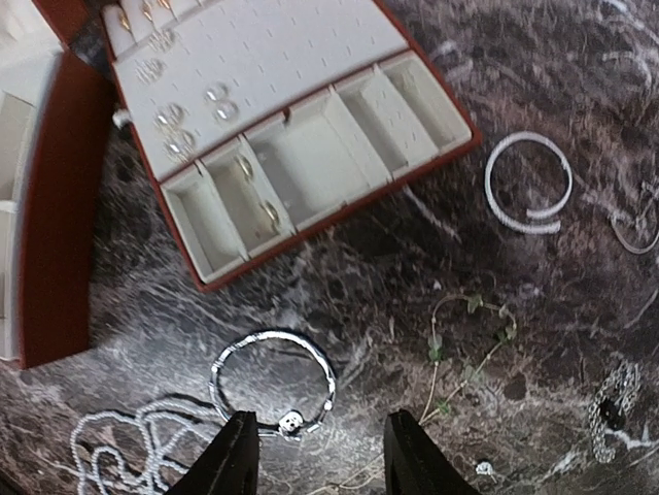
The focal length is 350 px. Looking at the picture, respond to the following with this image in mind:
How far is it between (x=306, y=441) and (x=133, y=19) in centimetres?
27.7

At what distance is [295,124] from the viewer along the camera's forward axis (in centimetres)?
17.3

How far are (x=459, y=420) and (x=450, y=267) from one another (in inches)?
3.39

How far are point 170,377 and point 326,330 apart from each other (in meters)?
0.095

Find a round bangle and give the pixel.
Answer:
(273, 371)

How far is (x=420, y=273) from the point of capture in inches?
6.92

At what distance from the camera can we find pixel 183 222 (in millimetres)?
168

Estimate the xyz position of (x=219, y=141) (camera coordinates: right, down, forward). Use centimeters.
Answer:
(-4.9, -5.2, 16.3)

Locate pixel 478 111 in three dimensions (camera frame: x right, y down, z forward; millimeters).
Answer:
(90, -78, 178)

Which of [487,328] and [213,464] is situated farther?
[487,328]

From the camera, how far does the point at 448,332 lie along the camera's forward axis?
17.3 centimetres

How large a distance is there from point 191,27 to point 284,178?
10.8 cm

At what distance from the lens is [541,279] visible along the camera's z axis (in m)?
0.171

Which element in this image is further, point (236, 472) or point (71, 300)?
point (71, 300)

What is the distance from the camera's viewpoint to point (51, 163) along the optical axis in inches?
5.71

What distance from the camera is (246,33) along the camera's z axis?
16.4cm

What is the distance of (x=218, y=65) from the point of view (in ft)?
0.537

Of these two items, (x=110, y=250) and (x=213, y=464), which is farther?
(x=110, y=250)
